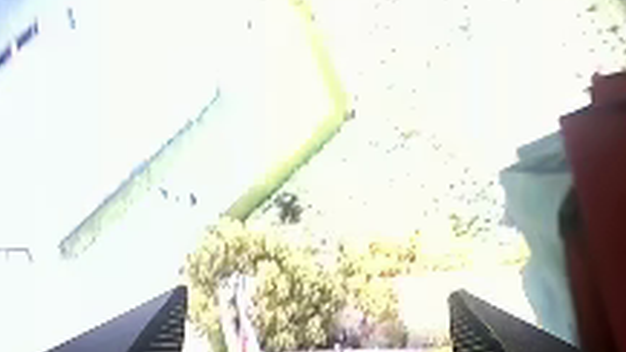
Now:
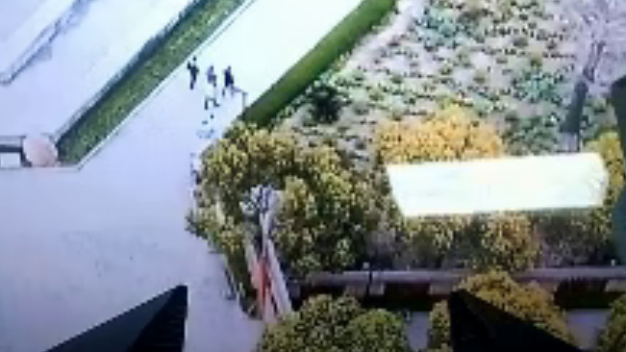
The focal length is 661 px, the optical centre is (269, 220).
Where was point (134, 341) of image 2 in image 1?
on the gripper
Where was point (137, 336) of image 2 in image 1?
on the gripper
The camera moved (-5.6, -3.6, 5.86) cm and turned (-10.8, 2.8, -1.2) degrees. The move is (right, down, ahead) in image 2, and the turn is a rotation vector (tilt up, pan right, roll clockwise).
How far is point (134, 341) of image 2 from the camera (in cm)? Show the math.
Match in image 1: it moves with the camera, so can't triangulate
Depth ≈ 14.2 cm
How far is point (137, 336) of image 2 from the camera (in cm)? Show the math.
Match in image 1: it moves with the camera, so can't triangulate
Depth ≈ 14.4 cm
